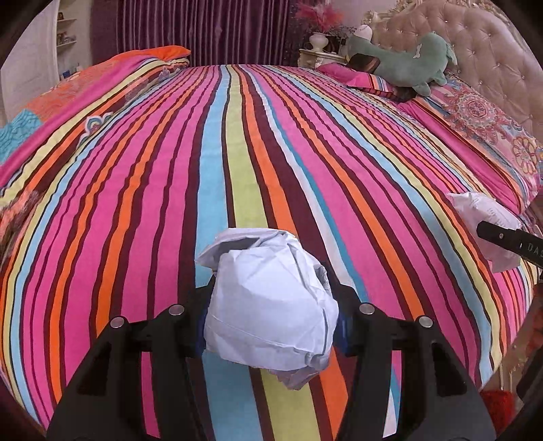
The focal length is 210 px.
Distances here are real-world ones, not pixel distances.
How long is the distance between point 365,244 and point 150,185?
0.813 ft

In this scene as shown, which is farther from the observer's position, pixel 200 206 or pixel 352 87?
pixel 352 87

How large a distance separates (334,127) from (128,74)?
0.656 metres

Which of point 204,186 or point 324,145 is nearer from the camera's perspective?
point 204,186

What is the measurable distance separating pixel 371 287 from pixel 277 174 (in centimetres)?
16.4

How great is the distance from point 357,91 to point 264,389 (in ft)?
3.327

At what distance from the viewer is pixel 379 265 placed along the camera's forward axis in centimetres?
17.4

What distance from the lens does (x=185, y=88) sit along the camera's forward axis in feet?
1.752

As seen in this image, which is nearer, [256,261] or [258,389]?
[256,261]

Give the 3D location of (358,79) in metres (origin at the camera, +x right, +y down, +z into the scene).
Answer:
(0.406, -0.655, 0.745)

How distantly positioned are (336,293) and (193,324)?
0.194 ft

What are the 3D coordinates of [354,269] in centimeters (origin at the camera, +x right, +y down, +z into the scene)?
(7.3, 4.4, 17.0)

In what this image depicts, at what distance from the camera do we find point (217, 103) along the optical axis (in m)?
0.415

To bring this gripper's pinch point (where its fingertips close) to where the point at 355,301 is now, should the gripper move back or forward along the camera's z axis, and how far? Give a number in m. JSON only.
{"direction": "back", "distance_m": 0.053}

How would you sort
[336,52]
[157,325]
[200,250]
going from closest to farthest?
[157,325]
[200,250]
[336,52]

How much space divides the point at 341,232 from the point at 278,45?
2.738 m

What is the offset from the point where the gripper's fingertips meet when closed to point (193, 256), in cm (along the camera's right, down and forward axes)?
(-6.5, -0.4, 3.4)

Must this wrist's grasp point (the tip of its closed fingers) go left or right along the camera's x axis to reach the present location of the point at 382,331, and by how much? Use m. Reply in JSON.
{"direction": "right", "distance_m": 0.039}

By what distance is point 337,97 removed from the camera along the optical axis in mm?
580

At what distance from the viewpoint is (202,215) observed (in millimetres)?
195

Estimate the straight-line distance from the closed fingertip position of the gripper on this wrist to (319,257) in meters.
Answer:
0.062

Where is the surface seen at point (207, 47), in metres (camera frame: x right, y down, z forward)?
(-0.761, -2.064, 1.765)

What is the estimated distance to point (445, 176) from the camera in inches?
12.55

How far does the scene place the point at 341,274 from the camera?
0.167 metres

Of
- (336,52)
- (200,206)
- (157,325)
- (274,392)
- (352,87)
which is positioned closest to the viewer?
(157,325)

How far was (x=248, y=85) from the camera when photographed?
22.44 inches

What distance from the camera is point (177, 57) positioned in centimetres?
86.8
